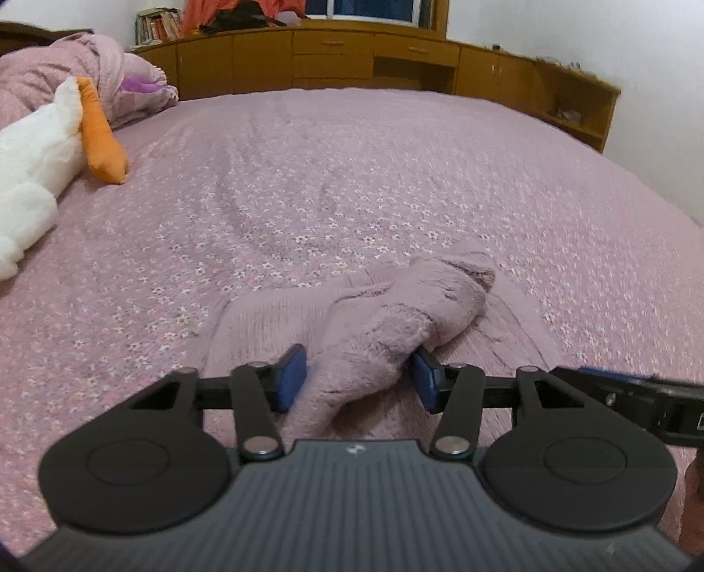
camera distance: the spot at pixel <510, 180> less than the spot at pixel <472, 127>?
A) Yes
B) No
A)
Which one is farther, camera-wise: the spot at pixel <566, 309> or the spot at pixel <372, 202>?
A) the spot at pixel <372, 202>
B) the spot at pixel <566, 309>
A)
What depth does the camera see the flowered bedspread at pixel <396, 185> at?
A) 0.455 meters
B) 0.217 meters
A)
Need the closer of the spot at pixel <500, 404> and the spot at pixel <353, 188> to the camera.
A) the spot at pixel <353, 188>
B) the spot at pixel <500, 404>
B)
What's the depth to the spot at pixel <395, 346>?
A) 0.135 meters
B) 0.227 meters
A)
